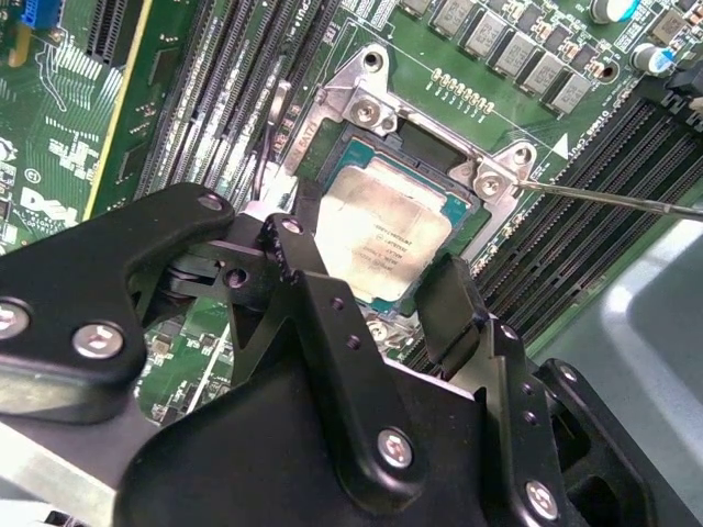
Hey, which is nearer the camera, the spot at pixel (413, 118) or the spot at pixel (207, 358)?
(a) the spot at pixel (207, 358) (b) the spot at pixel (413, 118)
(b)

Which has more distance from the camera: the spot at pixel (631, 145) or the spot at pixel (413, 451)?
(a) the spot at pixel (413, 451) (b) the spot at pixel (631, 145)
(b)

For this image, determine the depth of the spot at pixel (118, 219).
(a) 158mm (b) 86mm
(b)

